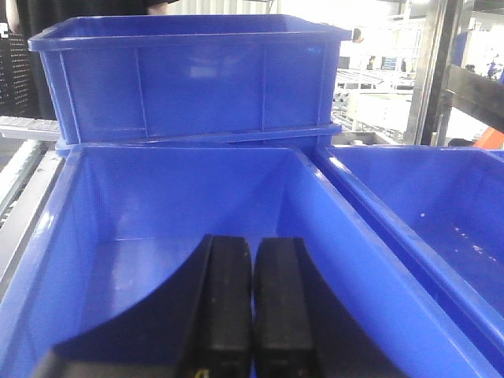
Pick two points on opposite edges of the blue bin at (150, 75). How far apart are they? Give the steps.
Real size ~ 42.6 cm
Endpoints: (49, 82), (336, 65)
Size in pixels = sqrt((336 - 49)**2 + (82 - 65)**2) = 288 px
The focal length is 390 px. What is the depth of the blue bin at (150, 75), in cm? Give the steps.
Depth = focal length * real size / size in pixels = 390 * 42.6 / 288 = 57.7 cm
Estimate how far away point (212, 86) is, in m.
0.597
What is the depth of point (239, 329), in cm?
8.0
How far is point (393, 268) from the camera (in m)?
0.374
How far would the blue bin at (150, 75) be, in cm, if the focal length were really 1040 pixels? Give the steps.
Depth = focal length * real size / size in pixels = 1040 * 42.6 / 288 = 153.8 cm
